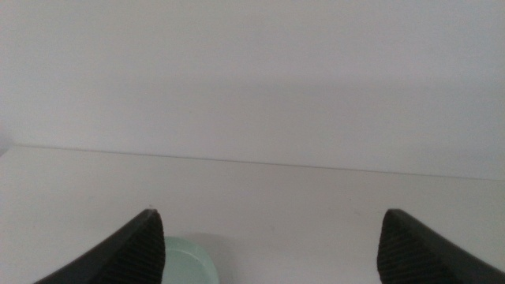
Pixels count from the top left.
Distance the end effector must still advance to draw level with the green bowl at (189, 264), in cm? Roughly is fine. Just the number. 31
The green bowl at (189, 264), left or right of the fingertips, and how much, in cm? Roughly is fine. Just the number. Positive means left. 9
